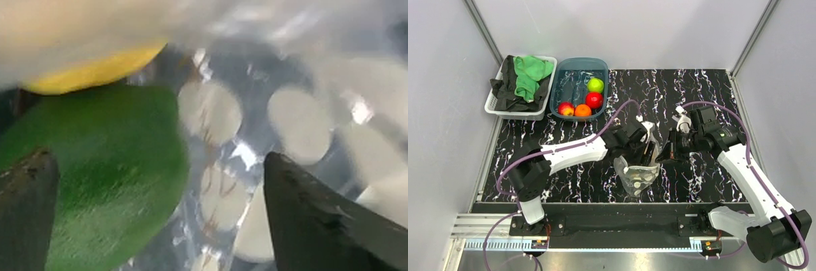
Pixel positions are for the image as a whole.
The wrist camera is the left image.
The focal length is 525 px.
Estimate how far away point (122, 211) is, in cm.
18.3
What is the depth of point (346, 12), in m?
0.26
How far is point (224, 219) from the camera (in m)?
0.27
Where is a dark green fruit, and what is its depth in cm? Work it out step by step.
Location: (94, 172)
Endpoints: (47, 96), (145, 245)
Span in the image = √((145 − 47)² + (245 − 96)²) = 178 px
Actual span ≈ 6.7 cm
Depth = focal length × actual span / span in the image = 525 × 6.7 / 178 = 19.8 cm
